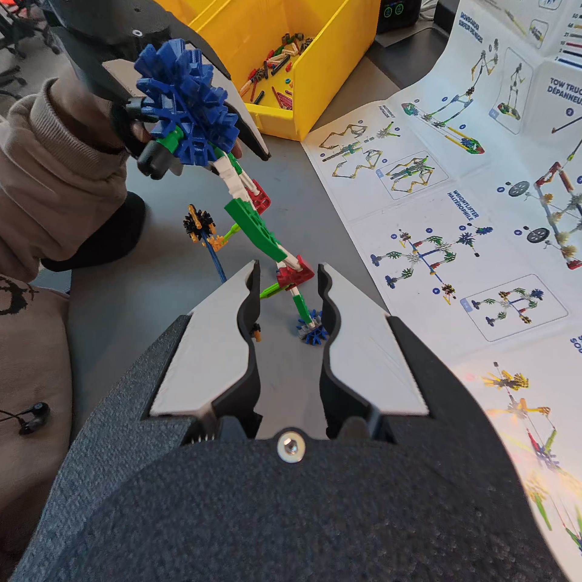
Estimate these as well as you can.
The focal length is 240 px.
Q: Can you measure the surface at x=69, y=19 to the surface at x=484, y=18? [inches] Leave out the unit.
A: 15
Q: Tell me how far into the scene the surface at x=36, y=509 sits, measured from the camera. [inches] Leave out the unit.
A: 10
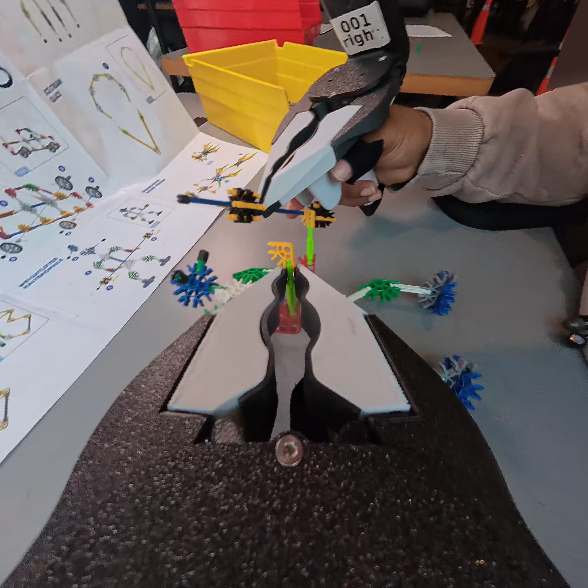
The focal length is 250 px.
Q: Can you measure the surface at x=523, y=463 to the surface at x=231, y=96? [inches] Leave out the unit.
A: 22
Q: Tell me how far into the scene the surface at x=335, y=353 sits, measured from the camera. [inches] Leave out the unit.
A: 3
